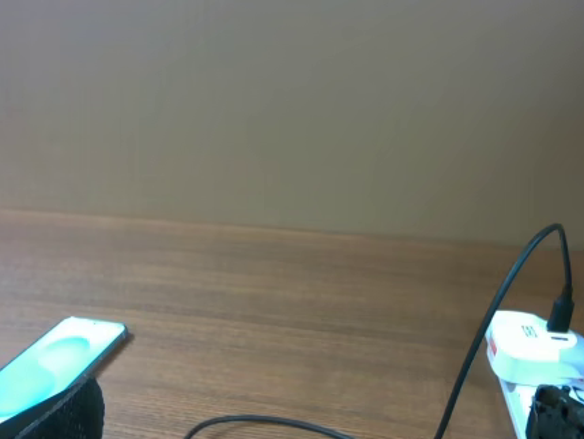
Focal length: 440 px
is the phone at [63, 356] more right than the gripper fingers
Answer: No.
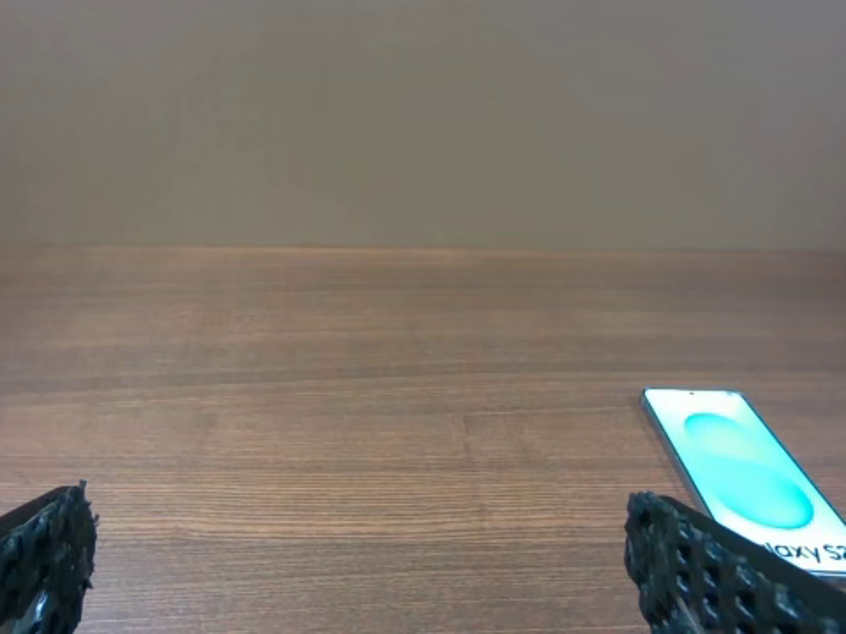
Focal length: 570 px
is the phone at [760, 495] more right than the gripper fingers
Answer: Yes.
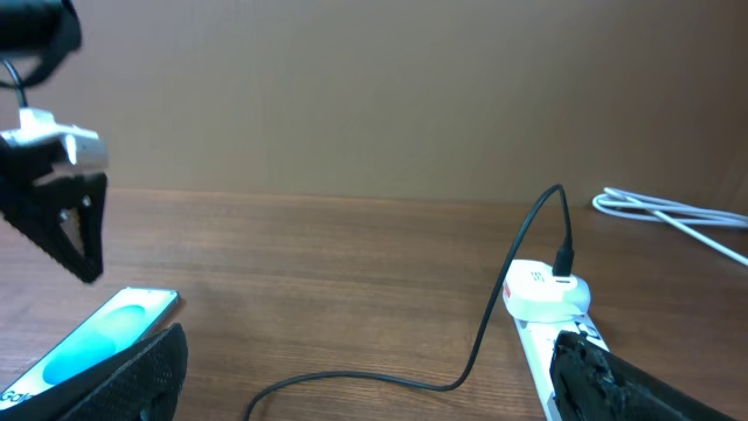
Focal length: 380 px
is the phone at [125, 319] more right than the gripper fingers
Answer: No.
